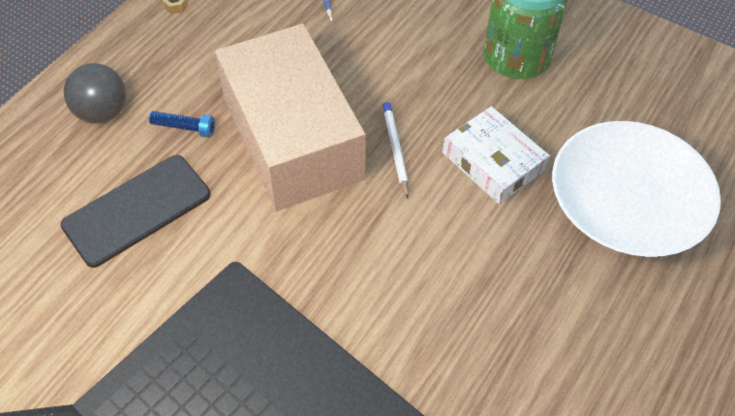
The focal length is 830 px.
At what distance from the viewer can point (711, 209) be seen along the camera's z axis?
2.789 feet

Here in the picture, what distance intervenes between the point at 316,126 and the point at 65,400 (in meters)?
0.350

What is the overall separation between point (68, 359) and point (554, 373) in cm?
45.5

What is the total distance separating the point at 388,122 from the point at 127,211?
299 millimetres

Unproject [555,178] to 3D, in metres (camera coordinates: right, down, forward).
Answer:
(0.194, -0.030, 0.863)

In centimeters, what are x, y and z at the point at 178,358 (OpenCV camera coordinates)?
(-17.5, 13.9, 76.9)

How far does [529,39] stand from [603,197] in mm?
192

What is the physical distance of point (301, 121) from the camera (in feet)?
2.750

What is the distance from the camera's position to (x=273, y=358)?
2.528 ft

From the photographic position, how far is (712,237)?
0.863m

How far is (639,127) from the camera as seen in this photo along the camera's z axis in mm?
905

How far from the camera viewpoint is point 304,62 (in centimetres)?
88.3

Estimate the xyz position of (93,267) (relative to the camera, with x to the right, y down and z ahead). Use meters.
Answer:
(-0.275, 0.059, 0.832)

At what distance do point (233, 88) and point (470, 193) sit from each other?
0.272 metres

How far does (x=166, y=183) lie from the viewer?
882mm

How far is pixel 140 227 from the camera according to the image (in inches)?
33.53

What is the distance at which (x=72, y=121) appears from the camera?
3.078 ft

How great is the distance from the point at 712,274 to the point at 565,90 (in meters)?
0.268
